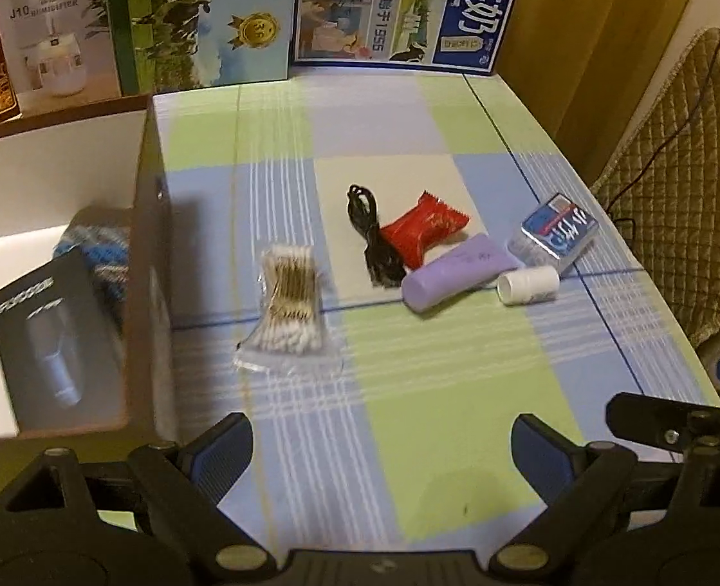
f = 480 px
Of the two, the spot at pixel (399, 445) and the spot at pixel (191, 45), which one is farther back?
The spot at pixel (191, 45).
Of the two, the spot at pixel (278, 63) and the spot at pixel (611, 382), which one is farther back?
The spot at pixel (278, 63).
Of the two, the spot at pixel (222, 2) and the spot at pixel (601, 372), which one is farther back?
The spot at pixel (222, 2).
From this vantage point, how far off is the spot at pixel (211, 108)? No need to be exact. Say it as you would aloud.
Forty-nine centimetres.
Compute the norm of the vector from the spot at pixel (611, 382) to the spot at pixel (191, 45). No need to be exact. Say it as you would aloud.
Fifty-four centimetres.
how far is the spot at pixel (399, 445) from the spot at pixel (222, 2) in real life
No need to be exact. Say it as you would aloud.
Forty-seven centimetres.
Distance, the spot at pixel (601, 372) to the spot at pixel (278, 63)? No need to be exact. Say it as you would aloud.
Forty-eight centimetres.
